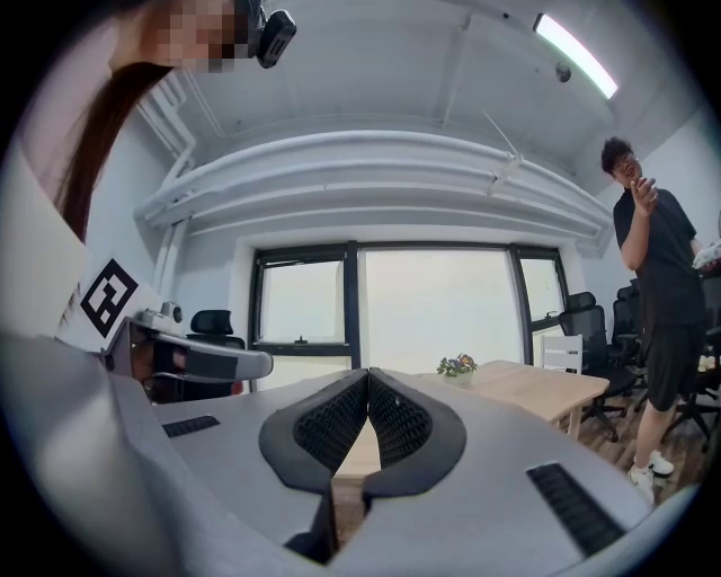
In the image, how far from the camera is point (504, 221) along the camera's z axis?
124.4 cm

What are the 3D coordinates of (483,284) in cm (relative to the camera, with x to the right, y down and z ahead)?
(113.5, -1.7, 146.6)

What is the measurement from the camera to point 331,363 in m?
1.28

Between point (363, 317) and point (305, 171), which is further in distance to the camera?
point (363, 317)

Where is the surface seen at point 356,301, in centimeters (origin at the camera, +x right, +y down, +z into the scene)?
(-8.1, 11.9, 133.2)

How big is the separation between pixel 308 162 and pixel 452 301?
1.53 meters

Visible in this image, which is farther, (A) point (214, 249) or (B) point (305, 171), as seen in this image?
(A) point (214, 249)

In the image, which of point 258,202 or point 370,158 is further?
point 258,202

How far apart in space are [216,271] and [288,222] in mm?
734

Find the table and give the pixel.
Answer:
(531,389)

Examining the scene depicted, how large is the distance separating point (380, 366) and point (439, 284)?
887 millimetres

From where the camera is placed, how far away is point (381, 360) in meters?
1.33

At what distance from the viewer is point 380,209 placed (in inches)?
49.03

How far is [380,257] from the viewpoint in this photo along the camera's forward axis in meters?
1.52

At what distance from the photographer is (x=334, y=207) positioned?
4.083ft

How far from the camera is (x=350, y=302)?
4.356ft

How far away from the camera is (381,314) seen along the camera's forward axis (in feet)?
4.64

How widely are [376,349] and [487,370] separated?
2.702 ft
